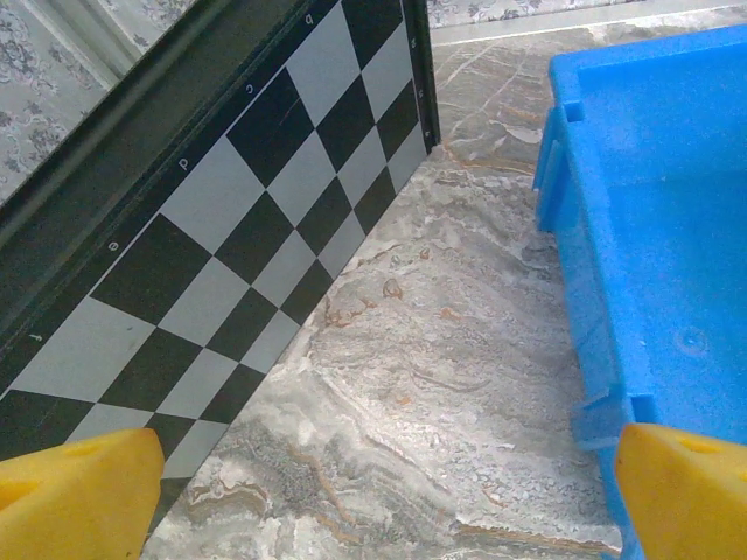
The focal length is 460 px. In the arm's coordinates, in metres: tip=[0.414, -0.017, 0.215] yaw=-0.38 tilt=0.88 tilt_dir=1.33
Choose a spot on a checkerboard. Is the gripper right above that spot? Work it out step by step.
Checkerboard: at (211, 268)
Where the gripper would land: (443, 475)
Gap right in the picture ≈ -0.096 m
Gap up in the picture ≈ 0.087 m
Picture right, in the arm's axes = (cos(yaw), sin(yaw)) = (cos(-0.38), sin(-0.38)) = (0.929, -0.371)
Picture up, in the arm's axes = (-sin(yaw), cos(yaw)) = (0.371, 0.929)
Move = gap right × picture right + gap up × picture up = -0.096 × (0.929, -0.371) + 0.087 × (0.371, 0.929) = (-0.057, 0.116) m
New position = tip + move = (0.414, -0.017) + (-0.057, 0.116) = (0.357, 0.099) m
Length of the move = √((-0.057)² + 0.116²) = 0.129 m
Lined up (within 0.02 m)? 0.129 ≥ 0.02, so no
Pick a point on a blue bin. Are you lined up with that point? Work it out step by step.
Blue bin: at (654, 233)
Where the gripper would land: (443, 475)
Gap right in the picture ≈ 0.144 m
Gap up in the picture ≈ 0.141 m
Picture right, in the arm's axes = (cos(yaw), sin(yaw)) = (cos(-0.38), sin(-0.38)) = (0.929, -0.371)
Picture up, in the arm's axes = (-sin(yaw), cos(yaw)) = (0.371, 0.929)
Move = gap right × picture right + gap up × picture up = 0.144 × (0.929, -0.371) + 0.141 × (0.371, 0.929) = (0.186, 0.078) m
New position = tip + move = (0.414, -0.017) + (0.186, 0.078) = (0.600, 0.061) m
Length of the move = √(0.186² + 0.078²) = 0.202 m
Lined up (within 0.02 m)? 0.202 ≥ 0.02, so no
